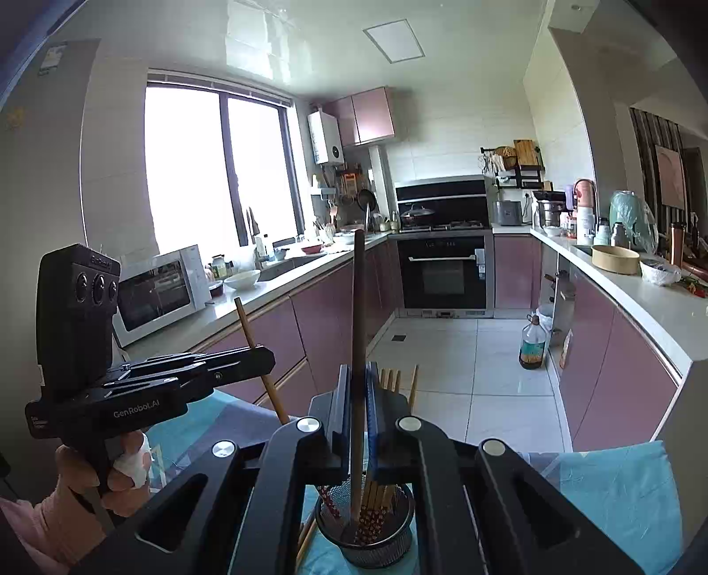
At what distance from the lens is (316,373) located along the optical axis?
134.3 centimetres

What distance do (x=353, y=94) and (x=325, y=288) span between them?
212.7 centimetres

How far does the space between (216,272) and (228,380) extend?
1505mm

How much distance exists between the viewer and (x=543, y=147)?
5.716ft

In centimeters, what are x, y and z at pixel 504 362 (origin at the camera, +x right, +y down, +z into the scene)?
(98.7, 37.7, 158.7)

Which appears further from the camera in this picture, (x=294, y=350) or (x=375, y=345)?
(x=375, y=345)

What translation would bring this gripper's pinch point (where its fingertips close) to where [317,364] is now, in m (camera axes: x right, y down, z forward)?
(-0.196, 0.264, 1.237)

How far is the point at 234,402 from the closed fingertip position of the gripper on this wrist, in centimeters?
47.0

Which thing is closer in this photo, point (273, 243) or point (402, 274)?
point (273, 243)

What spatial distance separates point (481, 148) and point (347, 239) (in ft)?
5.371

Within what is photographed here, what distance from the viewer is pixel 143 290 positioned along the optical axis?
0.710 meters

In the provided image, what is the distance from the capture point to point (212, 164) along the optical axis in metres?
1.431

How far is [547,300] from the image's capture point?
1537mm

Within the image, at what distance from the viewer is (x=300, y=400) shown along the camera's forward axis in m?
1.210

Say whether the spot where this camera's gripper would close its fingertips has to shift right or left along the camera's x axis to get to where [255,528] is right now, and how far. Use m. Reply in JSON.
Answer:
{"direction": "left", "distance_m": 0.022}

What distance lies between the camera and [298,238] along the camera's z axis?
7.468 feet

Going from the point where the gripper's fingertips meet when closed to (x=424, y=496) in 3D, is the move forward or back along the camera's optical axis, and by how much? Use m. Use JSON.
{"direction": "back", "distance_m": 0.079}

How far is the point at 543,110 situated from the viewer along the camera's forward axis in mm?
1391

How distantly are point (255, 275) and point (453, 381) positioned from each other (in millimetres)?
1268

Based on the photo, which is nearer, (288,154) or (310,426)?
(310,426)

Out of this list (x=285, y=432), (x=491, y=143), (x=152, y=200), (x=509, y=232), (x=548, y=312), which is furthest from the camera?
(x=491, y=143)

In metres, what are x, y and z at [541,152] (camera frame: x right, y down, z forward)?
(1.769, -1.467, 1.832)

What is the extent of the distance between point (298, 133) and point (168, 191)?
4.470 feet

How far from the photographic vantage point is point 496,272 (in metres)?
2.022

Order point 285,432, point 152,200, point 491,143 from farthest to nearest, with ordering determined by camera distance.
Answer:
point 491,143 > point 152,200 > point 285,432

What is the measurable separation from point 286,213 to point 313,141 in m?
0.758

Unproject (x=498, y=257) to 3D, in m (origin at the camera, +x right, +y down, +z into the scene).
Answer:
(1.151, -0.393, 1.969)
